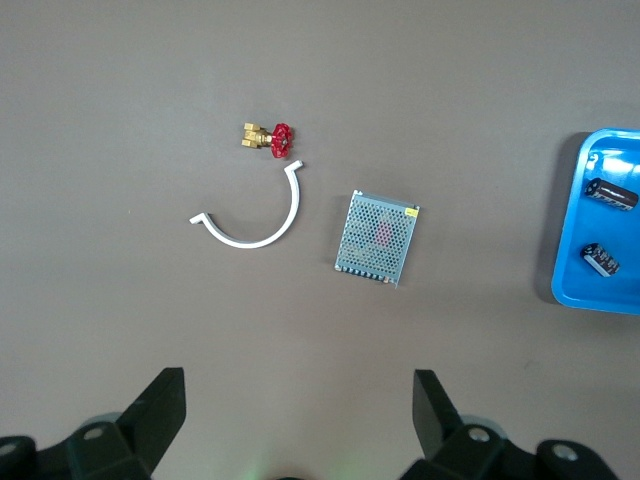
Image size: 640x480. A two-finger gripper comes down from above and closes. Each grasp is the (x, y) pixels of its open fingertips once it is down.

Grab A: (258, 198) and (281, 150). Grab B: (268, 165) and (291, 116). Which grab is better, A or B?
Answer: B

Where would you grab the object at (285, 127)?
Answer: [[268, 139], [296, 145]]

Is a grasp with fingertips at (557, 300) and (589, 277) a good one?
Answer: No

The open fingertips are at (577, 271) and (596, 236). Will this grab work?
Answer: Yes

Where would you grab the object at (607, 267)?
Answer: [[576, 272], [607, 243]]

